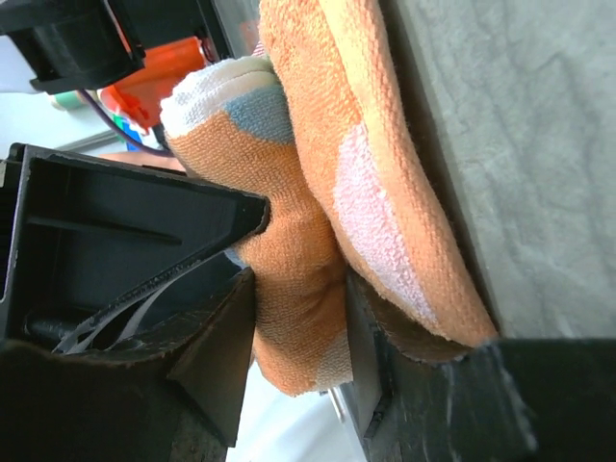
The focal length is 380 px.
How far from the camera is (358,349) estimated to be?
99 mm

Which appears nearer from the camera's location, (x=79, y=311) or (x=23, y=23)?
(x=79, y=311)

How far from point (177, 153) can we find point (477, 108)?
10.8 cm

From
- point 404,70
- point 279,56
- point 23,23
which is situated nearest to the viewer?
point 404,70

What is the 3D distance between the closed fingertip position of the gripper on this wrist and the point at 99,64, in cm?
28.9

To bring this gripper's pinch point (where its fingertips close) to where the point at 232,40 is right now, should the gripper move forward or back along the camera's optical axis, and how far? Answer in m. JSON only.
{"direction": "forward", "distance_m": 0.134}

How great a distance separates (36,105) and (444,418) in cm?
249.6

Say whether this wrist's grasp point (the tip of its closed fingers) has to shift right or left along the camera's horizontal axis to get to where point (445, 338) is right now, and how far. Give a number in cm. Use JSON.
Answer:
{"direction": "right", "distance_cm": 3.2}

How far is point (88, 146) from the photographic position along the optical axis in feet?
6.979

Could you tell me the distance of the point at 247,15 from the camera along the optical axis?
0.609 feet

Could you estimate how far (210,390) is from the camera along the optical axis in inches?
3.11

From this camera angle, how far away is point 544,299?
5.3 cm

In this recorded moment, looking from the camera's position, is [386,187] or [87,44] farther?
[87,44]

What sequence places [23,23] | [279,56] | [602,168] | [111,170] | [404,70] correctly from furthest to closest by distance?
[23,23], [111,170], [279,56], [404,70], [602,168]

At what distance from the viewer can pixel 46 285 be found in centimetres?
13.8

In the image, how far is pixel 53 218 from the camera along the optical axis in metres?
0.128

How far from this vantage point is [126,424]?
0.052 metres

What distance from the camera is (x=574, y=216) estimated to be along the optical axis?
43 millimetres

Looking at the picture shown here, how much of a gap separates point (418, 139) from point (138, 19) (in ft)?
1.113

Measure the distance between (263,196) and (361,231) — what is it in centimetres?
4.9

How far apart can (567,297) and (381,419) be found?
0.034 meters

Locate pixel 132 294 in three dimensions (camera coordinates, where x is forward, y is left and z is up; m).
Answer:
(0.136, 0.066, -0.024)

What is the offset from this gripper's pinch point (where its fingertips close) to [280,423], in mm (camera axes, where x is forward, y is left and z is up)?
(1150, 115, -655)

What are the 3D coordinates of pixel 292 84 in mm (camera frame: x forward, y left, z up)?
(105, 6, 40)

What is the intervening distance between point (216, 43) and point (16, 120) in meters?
2.253

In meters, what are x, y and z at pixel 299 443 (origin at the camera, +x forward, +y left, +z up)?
(1.247, 0.052, -0.711)

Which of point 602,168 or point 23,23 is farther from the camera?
point 23,23
